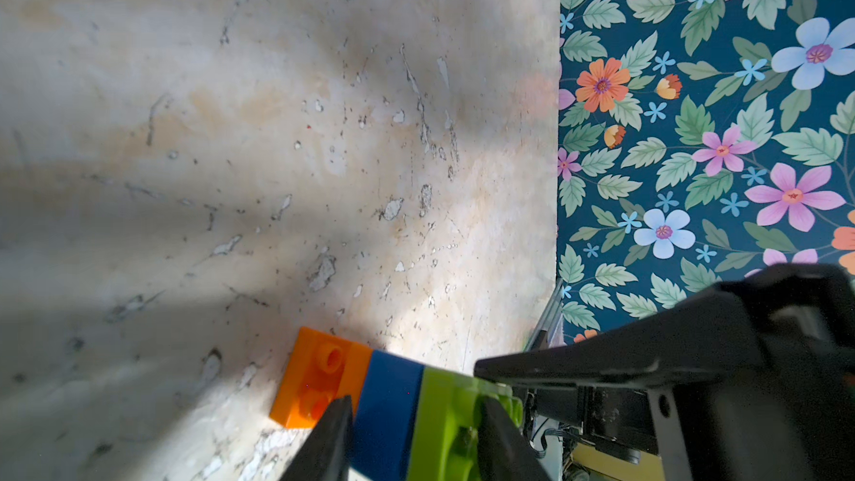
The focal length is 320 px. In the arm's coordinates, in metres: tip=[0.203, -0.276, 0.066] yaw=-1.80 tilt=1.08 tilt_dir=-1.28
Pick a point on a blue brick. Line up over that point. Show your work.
Blue brick: pixel (386, 420)
Spot straight below the gripper: (417, 413)
Error right in the picture ≈ -0.008 m
Error up in the picture ≈ 0.001 m
Picture right, in the arm's axes = (cos(yaw), sin(yaw)) = (cos(-1.80), sin(-1.80)) = (-0.227, -0.974)
Picture up, in the arm's axes = (-sin(yaw), cos(yaw)) = (0.974, -0.227)
Move = error right × picture right + error up × picture up = -0.008 × (-0.227, -0.974) + 0.001 × (0.974, -0.227) = (0.003, 0.008) m
Goal = tip + move = (0.203, -0.276) + (0.003, 0.008) = (0.206, -0.268) m
Length of the move = √(0.003² + 0.008²) = 0.009 m
Lined up before the move (within 0.02 m)? 0.009 < 0.02, so yes
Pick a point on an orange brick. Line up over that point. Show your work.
Orange brick: pixel (317, 380)
Spot straight below the gripper: (417, 413)
Error right in the picture ≈ -0.003 m
Error up in the picture ≈ 0.001 m
Picture right, in the arm's axes = (cos(yaw), sin(yaw)) = (cos(-1.80), sin(-1.80)) = (-0.227, -0.974)
Picture up, in the arm's axes = (-sin(yaw), cos(yaw)) = (0.974, -0.227)
Move = error right × picture right + error up × picture up = -0.003 × (-0.227, -0.974) + 0.001 × (0.974, -0.227) = (0.002, 0.003) m
Goal = tip + move = (0.203, -0.276) + (0.002, 0.003) = (0.205, -0.273) m
Length of the move = √(0.002² + 0.003²) = 0.004 m
Lined up before the move (within 0.02 m)? 0.004 < 0.02, so yes
